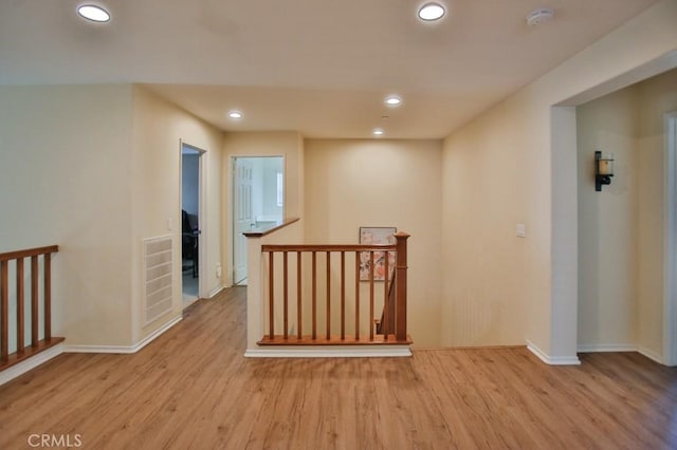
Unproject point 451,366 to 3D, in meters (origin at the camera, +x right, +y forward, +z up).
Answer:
(0.92, 2.71, -1.16)

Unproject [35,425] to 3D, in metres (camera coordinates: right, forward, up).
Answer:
(-1.81, 1.98, -1.20)

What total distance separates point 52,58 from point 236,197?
3.05 metres

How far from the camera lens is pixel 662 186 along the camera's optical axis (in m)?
2.77

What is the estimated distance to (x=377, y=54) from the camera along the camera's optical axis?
2.44 m

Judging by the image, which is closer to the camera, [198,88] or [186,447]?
[186,447]

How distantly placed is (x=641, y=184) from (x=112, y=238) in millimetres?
4719

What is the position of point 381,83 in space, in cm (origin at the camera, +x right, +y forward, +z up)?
(39, 302, 128)

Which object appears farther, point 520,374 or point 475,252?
point 475,252

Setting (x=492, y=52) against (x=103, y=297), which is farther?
(x=103, y=297)

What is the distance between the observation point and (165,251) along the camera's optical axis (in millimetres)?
3516

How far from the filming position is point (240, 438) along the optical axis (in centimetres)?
189

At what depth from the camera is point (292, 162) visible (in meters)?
5.07

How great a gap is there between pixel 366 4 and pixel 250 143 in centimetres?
364

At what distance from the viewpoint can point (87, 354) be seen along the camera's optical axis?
2.95m

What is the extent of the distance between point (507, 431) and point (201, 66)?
332 centimetres

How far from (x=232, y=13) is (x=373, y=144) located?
13.2ft

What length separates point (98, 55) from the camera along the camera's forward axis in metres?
2.45

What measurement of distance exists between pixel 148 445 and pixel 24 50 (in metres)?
2.79

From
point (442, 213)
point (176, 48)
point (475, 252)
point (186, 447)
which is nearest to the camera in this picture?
point (186, 447)

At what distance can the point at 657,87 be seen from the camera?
2.78m

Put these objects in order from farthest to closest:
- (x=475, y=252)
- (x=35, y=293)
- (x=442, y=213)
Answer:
(x=442, y=213), (x=475, y=252), (x=35, y=293)

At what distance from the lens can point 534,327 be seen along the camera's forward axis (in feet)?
9.73
